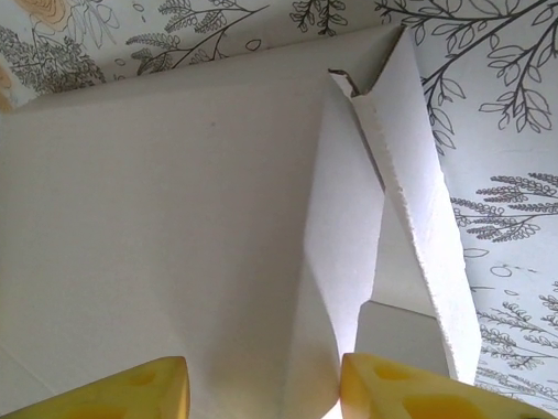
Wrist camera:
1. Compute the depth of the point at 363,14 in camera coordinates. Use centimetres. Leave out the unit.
10.2
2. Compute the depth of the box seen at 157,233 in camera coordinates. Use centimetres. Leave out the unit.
12.5
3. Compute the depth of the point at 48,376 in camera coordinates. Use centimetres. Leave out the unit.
15.6
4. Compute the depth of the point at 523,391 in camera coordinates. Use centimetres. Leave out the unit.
20.0
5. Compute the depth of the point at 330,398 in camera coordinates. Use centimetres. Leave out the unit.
10.4
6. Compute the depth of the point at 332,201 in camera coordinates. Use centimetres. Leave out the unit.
9.9
